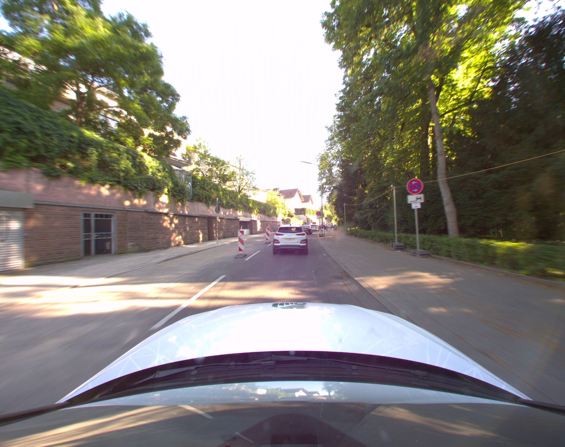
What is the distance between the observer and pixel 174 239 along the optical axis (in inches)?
574

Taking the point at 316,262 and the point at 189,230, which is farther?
the point at 189,230

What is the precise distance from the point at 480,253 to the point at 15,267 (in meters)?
15.0

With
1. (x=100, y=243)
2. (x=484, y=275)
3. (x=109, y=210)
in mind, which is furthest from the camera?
(x=100, y=243)

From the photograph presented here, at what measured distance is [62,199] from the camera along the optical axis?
8.65 meters

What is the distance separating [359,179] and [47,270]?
2345cm

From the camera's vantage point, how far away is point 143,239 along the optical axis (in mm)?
11693

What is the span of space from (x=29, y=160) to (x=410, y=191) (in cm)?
1453

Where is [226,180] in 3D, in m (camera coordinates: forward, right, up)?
(27.08, -7.65, 5.30)

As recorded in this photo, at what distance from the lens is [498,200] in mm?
8579

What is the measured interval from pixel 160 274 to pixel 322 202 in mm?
19407

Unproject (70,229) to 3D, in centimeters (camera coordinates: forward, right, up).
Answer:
(887, -905, -32)

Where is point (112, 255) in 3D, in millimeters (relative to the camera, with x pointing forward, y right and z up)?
(10567, -8715, -1654)

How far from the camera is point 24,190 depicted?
7.57 meters

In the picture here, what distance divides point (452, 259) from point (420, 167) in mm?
9533

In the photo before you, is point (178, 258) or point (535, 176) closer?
point (535, 176)

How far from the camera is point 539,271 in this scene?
4662mm

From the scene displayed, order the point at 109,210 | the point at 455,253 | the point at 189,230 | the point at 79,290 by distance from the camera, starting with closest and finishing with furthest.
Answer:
the point at 79,290, the point at 455,253, the point at 109,210, the point at 189,230

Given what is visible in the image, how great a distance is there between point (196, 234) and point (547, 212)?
20.6 m

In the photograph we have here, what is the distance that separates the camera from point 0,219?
6.96 meters

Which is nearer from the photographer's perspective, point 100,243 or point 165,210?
point 100,243

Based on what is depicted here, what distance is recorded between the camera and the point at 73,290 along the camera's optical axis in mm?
5614

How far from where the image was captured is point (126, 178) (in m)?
11.5
